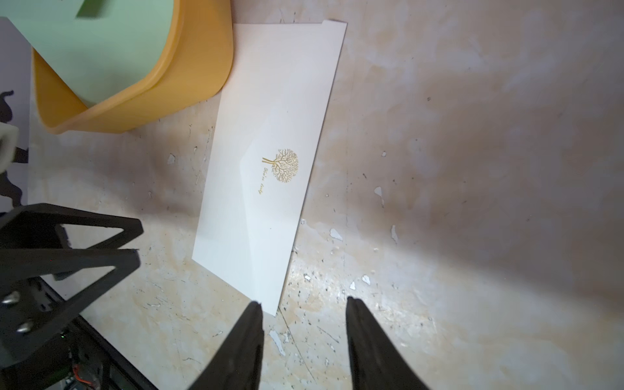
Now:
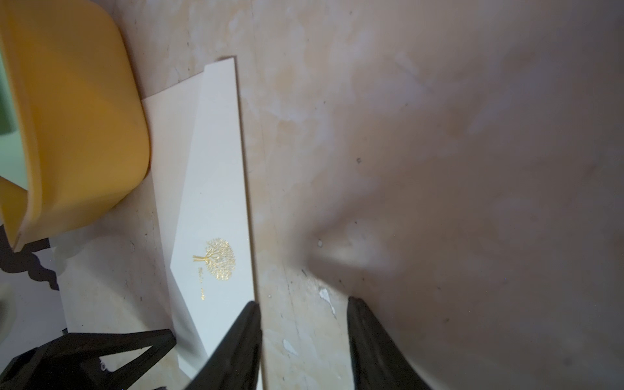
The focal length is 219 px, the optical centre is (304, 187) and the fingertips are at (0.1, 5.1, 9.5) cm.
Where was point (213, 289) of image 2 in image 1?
[272, 187]
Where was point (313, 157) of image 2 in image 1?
[393, 94]
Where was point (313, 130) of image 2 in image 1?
[399, 75]
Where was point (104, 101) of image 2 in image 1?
[216, 13]
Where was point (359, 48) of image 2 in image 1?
[446, 28]
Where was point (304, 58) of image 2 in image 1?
[404, 27]
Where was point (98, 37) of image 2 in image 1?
out of view
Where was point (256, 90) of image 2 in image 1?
[357, 41]
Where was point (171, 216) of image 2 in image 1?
[245, 127]
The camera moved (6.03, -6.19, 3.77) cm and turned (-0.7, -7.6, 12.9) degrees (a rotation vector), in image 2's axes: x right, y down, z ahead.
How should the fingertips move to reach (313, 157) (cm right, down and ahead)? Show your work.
In image 1: (393, 94)
Lens distortion: small
Corrected for the turn = (393, 94) rotated by (0.7, 7.6, -12.9) degrees = (404, 63)
Shift in y = 63 - 157 = -94 px
Pixels from centre = 63 - 187 = -124 px
Depth = (focal length × move down - pixels from centre × move ahead) / shift = (219 × (-6.19) - (-124) × 3.77) / (-94) = (-1355.61 - (-467.48)) / (-94) = -888.13 / (-94) = 9.4 cm
Right of the camera = (x - centre x) × depth / focal length = (313 - 304) × 9.4 / 219 = 0.4 cm
Down from the camera = (y - centre y) × depth / focal length = (157 - 187) × 9.4 / 219 = -1.3 cm
From the fingertips = (right, down, depth) - fingertips = (0.4, -1.3, 9.4) - (0.1, 5.1, 9.5) = (0.3, -6.4, -0.1) cm
Would closing now pinch that exact spot? no
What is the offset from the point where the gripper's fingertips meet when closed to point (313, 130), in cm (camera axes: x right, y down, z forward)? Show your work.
In image 1: (399, 75)
Lens distortion: small
Corrected for the turn = (399, 75) rotated by (0.7, 7.6, -12.9) degrees = (406, 41)
Shift in x = 406 - 313 = 93 px
Pixels from centre = 406 - 304 = 102 px
Depth = (focal length × move right - pixels from centre × move ahead) / shift = (219 × 6.03 - 102 × 3.77) / 93 = (1320.57 - 384.54) / 93 = 936.03 / 93 = 10.1 cm
Right of the camera = (x - centre x) × depth / focal length = (313 - 304) × 10.1 / 219 = 0.4 cm
Down from the camera = (y - centre y) × depth / focal length = (130 - 187) × 10.1 / 219 = -2.6 cm
From the fingertips = (right, down, depth) - fingertips = (0.4, -2.6, 10.1) - (0.1, 5.1, 9.5) = (0.3, -7.7, 0.6) cm
Would closing now pinch that exact spot? no
